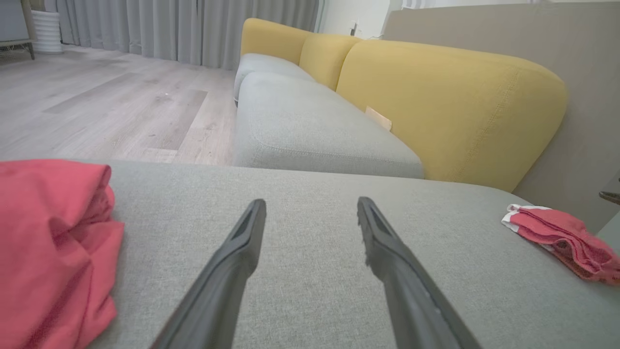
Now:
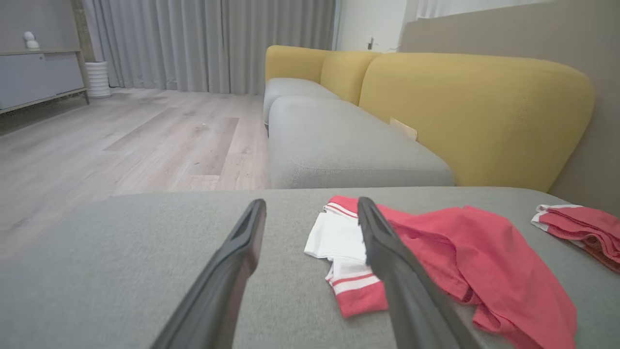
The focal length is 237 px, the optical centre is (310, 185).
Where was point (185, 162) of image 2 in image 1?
[139, 133]
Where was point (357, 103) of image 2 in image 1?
[334, 89]
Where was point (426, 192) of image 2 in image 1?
[397, 183]
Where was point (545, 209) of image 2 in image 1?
[516, 209]
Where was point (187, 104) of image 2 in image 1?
[150, 71]
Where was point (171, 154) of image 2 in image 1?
[123, 123]
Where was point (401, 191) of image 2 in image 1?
[371, 180]
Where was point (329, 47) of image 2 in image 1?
[311, 28]
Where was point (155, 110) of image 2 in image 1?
[111, 73]
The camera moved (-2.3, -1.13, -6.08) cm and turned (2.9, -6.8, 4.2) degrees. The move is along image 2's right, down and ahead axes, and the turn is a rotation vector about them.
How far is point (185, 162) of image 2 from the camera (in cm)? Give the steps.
Match in image 1: (139, 133)
Lens distortion: small
With the camera's turn undone = (139, 133) rotated by (-2.9, 6.8, -4.2) degrees = (177, 159)
Shift in x = 177 - 185 = -8 px, too small to triangulate
Depth ≈ 133.2 cm
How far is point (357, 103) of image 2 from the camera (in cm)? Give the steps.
Match in image 1: (334, 89)
Lens distortion: small
With the camera's turn undone = (334, 89) rotated by (-2.9, 6.8, -4.2) degrees = (355, 99)
Shift in y = 99 - 103 = -4 px, too small to triangulate
Depth ≈ 169.8 cm
